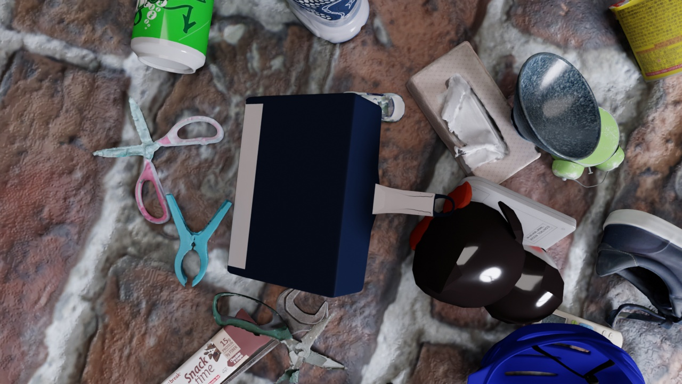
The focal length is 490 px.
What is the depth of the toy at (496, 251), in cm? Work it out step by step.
Opposite edges: (409, 236), (564, 286)
True size ≈ 19.7 cm
Size in pixels = √((564 - 409)² + (286 - 236)²) = 163 px
Depth = focal length · true size / size in pixels = 490 · 19.7 / 163 = 59.2 cm
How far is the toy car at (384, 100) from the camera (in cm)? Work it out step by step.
Opposite edges: (344, 92), (397, 94)
True size ≈ 7.1 cm
Size in pixels = √((397 - 344)² + (94 - 92)²) = 53 px
Depth = focal length · true size / size in pixels = 490 · 7.1 / 53 = 65.6 cm
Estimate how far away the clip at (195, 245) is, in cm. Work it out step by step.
Opposite edges: (228, 200), (182, 284)
True size ≈ 12.3 cm
Size in pixels = √((228 - 182)² + (284 - 200)²) = 96 px
Depth = focal length · true size / size in pixels = 490 · 12.3 / 96 = 62.8 cm
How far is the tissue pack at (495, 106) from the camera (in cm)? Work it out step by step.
Opposite edges: (435, 60), (511, 176)
True size ≈ 18.0 cm
Size in pixels = √((511 - 435)² + (176 - 60)²) = 139 px
Depth = focal length · true size / size in pixels = 490 · 18.0 / 139 = 63.5 cm
